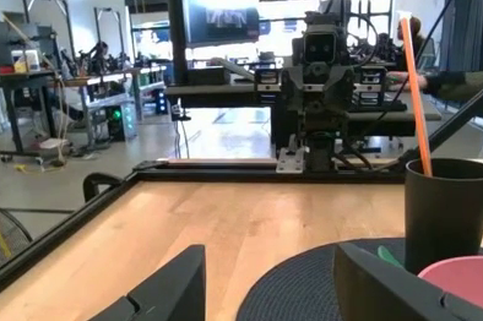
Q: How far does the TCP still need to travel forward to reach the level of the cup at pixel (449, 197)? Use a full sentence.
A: The approach depth from the fingertips to the cup at pixel (449, 197) is about 8.7 inches.
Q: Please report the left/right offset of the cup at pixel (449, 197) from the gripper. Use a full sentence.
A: To line the gripper up with the cup at pixel (449, 197), it needs to move 7.0 inches to the right.
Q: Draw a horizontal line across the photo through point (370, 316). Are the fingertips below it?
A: No.
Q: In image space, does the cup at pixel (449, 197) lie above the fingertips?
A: Yes.
